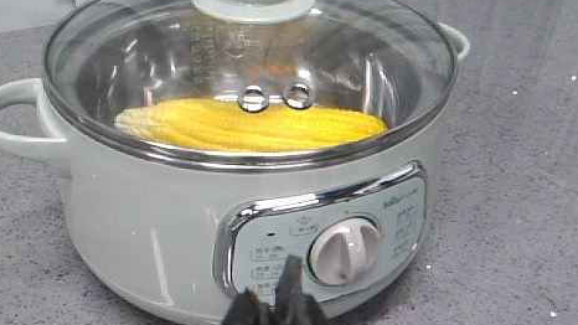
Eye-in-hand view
**Question:** What's bigger in reality, the pot seen at column 184, row 227 or the knob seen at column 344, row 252?
**Answer:** the pot

**Question:** Work out the camera-relative left/right, up/down and forward/back move that takes the knob seen at column 344, row 252 to the spot where the yellow corn seen at column 208, row 124 is. Report lengths in m.
**Answer:** left by 0.076 meters, then up by 0.073 meters, then forward by 0.085 meters

**Question:** For the knob, the stationary target, which direction must the pot seen at column 184, row 227 be moved horizontally in the image?
**Answer:** right

**Question:** is the yellow corn down or up from the pot seen at column 184, row 227 in the photo? one word answer
**Answer:** up

